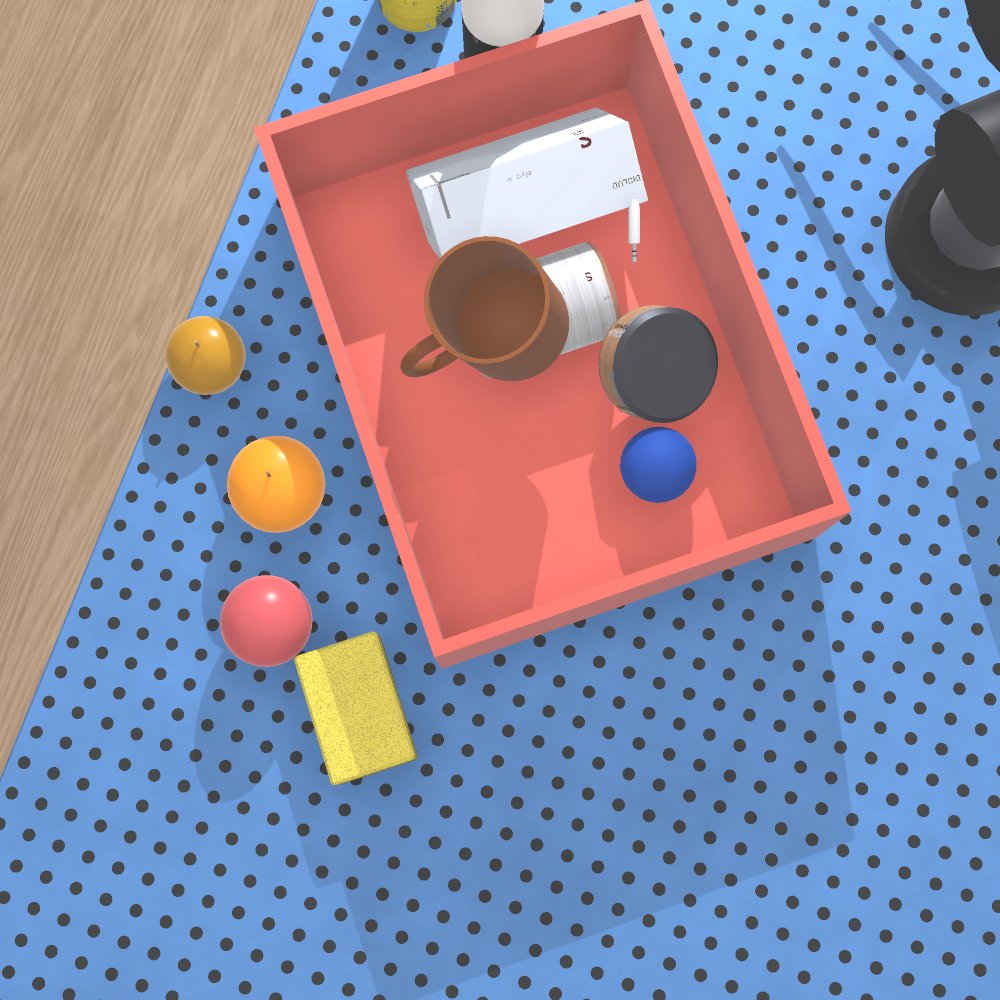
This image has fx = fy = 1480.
Looking at this photo, what's the depth of the ball at (266,621) (metres)?

About 1.048 metres

What is the depth value of the point at (899,533) (metres)?

About 1.124 metres

Say the depth of the sponge at (355,708). Use metres.

About 1.063 metres

the box at (530,182) further than 0.6 metres from cam

Yes

From this vantage point, how far off is the point at (921,463) (metres)?

About 1.134 metres

is the can at (658,363) closer than 0.49 metres to the camera

No

Tell me how far it is between the sponge at (355,708) and the ball at (266,621). Use metres.

About 0.090 metres

